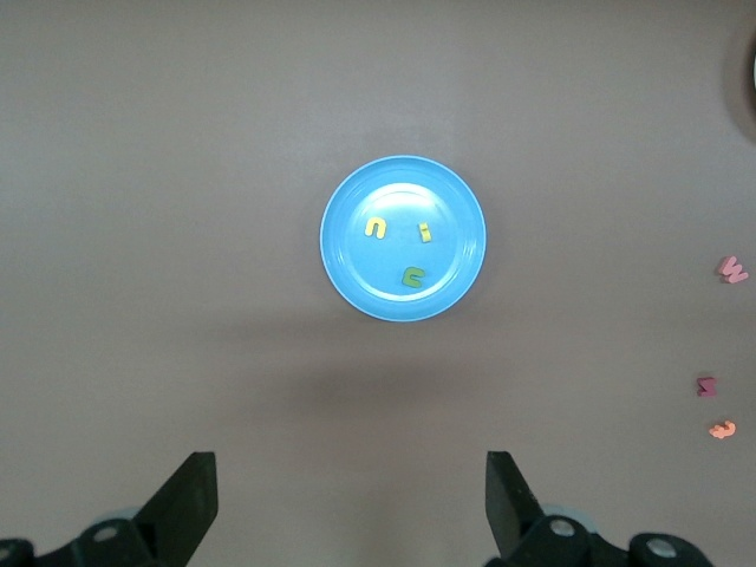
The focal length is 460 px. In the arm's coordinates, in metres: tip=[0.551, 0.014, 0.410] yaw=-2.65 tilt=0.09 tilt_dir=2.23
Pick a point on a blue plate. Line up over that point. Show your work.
Blue plate: at (403, 229)
Spot straight below the gripper: (368, 279)
Gap right in the image ≈ 0.045 m
Gap up in the image ≈ 0.060 m
Image right, in the arm's axes = (cos(yaw), sin(yaw)) = (cos(-2.65), sin(-2.65)) = (-0.882, -0.472)
Image up, in the arm's axes = (-sin(yaw), cos(yaw)) = (0.472, -0.882)
Move = gap right · image right + gap up · image up = 0.045 · (-0.882, -0.472) + 0.060 · (0.472, -0.882) = (-0.011, -0.074) m
Goal = tip + move = (0.551, 0.014) + (-0.011, -0.074) = (0.540, -0.060) m
Distance to move = √((-0.011)² + (-0.074)²) = 0.075 m
Already lined up (within 0.02 m)? 0.075 ≥ 0.02, so no
